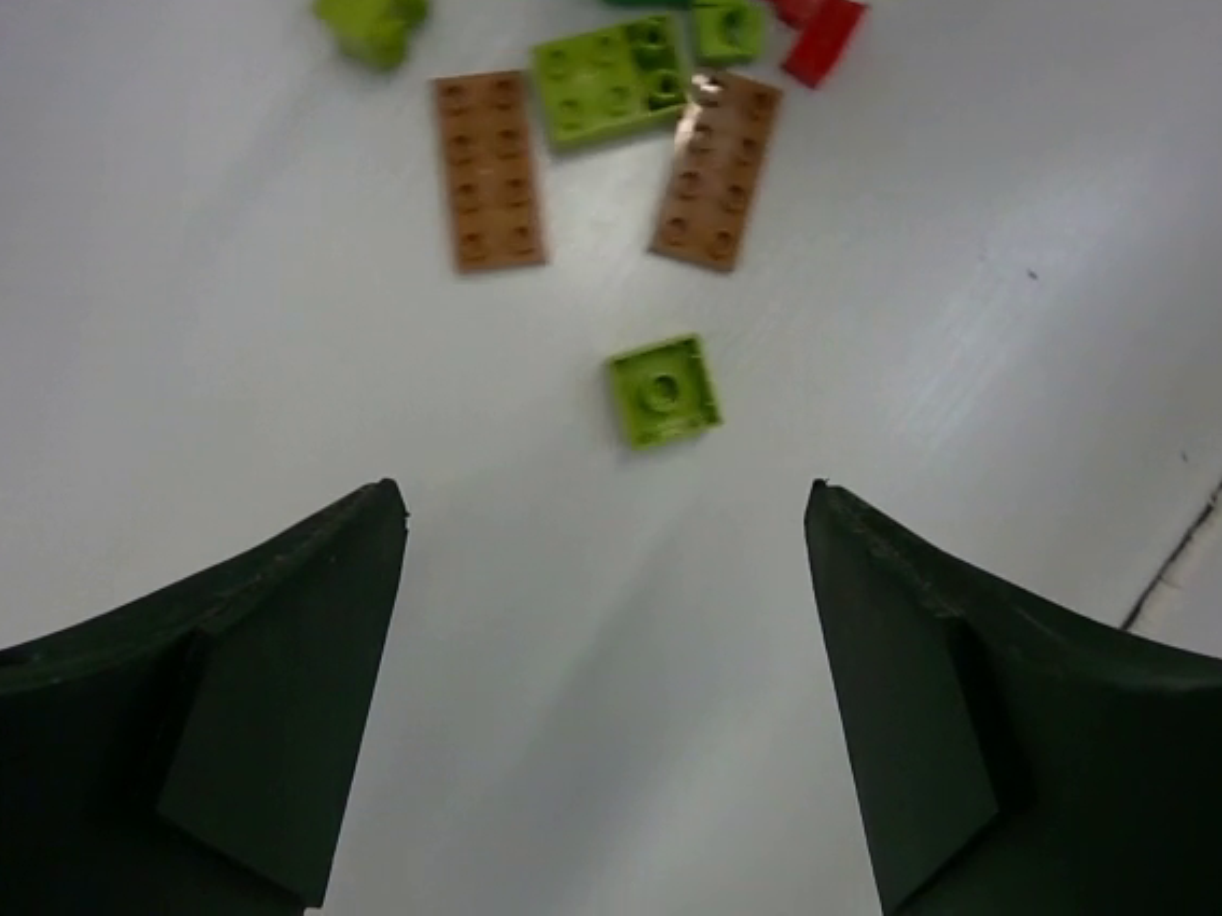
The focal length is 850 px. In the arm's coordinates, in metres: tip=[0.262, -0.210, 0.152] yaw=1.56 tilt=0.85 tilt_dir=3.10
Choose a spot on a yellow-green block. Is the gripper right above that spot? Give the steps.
Yellow-green block: pixel (369, 1)
Going straight down, the gripper lands at: (606, 445)
Offset right in the picture ≈ -0.069 m
Offset up in the picture ≈ 0.137 m
Picture right, in the arm's axes = (cos(yaw), sin(yaw)) = (cos(1.56), sin(1.56)) = (0.011, 1.000)
Picture up, in the arm's axes = (-sin(yaw), cos(yaw)) = (-1.000, 0.011)
Move = offset right * picture right + offset up * picture up = -0.069 * (0.011, 1.000) + 0.137 * (-1.000, 0.011) = (-0.138, -0.067) m
Target = tip + move = (0.262, -0.210) + (-0.138, -0.067) = (0.124, -0.277) m
Distance to move = sqrt((-0.138)^2 + (-0.067)^2) = 0.153 m
Lined up (within 0.02 m)? 0.153 >= 0.02, so no
